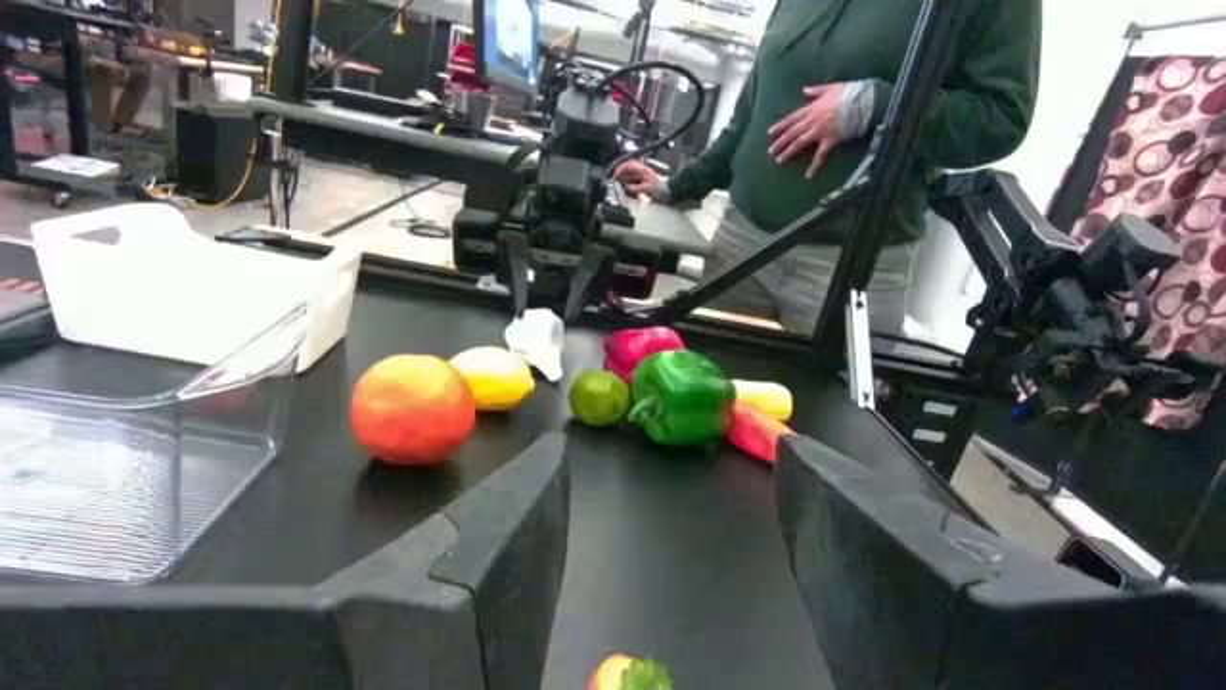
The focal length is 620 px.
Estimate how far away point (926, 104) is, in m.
0.68
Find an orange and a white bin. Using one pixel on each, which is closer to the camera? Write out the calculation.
Orange: at (410, 409), depth: about 37.0 cm
White bin: at (159, 294), depth: about 43.5 cm
Comparison: 37.0 < 43.5
Answer: orange
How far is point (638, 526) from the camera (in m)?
0.40
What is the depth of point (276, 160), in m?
1.06
